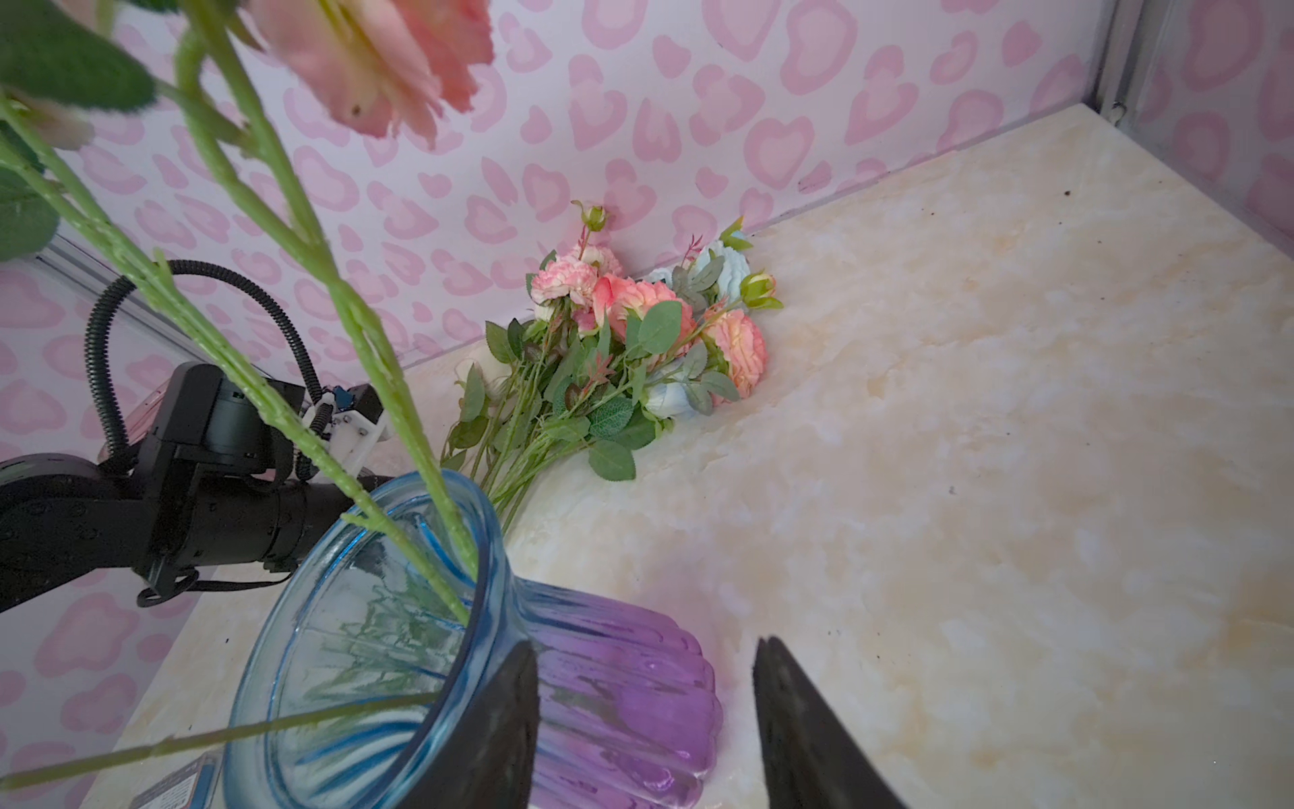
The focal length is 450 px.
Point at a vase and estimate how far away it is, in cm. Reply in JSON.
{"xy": [361, 636], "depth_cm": 16.7}
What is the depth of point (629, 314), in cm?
39.8
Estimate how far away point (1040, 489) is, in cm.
26.9
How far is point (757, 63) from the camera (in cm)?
43.8
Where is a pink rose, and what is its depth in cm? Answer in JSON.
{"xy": [734, 332], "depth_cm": 36.2}
